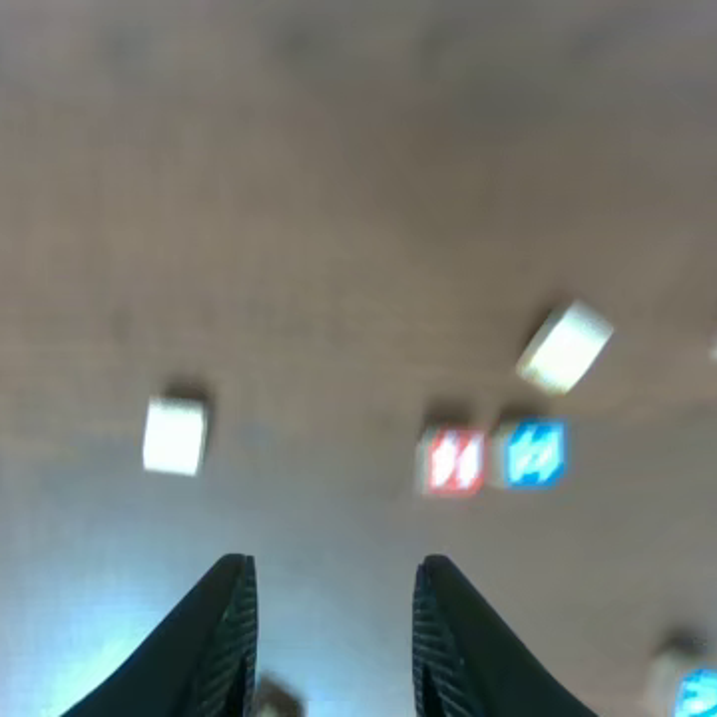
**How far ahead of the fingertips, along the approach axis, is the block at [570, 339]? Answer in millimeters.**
276 mm

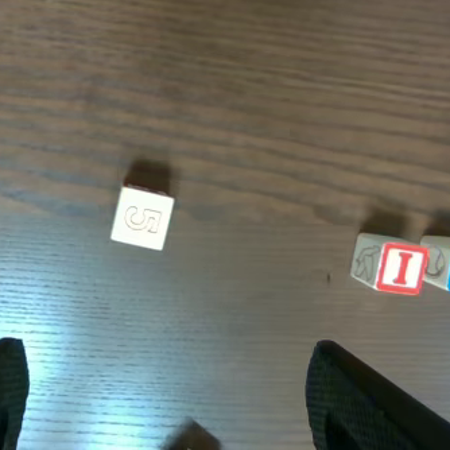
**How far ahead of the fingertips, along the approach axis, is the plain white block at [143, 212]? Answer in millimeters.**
145 mm

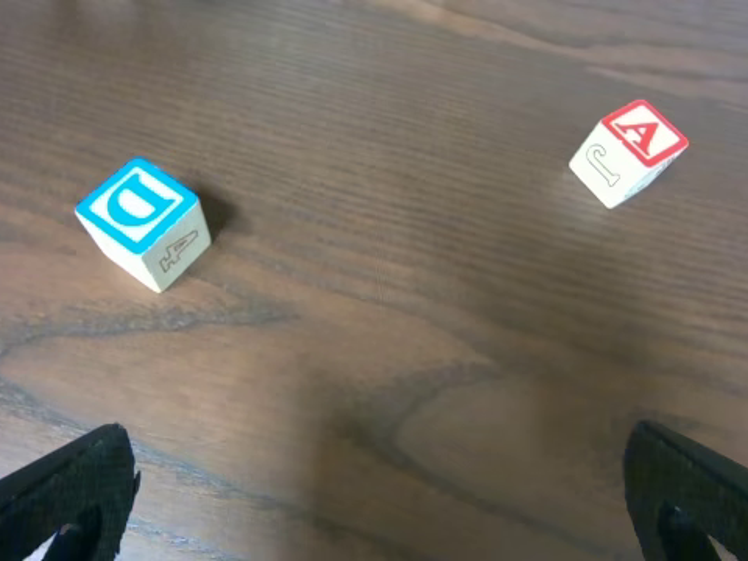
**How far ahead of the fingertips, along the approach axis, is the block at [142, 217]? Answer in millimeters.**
87 mm

